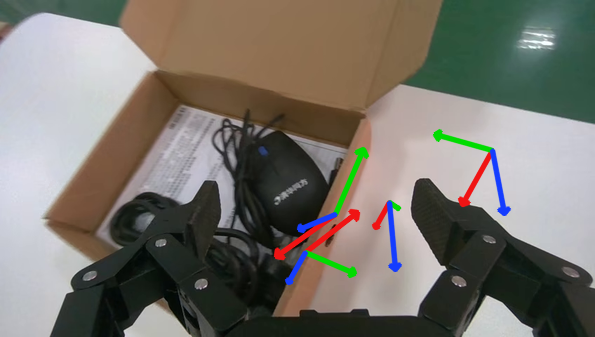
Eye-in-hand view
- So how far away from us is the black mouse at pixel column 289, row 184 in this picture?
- 24.8 cm.
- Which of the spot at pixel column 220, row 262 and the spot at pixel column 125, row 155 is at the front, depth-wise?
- The spot at pixel column 220, row 262.
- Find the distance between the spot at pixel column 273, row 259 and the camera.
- 23.5 cm.
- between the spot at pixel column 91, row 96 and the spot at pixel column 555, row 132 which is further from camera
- The spot at pixel column 91, row 96.
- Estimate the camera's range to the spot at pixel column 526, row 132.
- 25.8 cm.
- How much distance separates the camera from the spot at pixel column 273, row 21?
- 28.5 cm.
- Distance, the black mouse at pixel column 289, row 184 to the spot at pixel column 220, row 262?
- 8.1 cm.
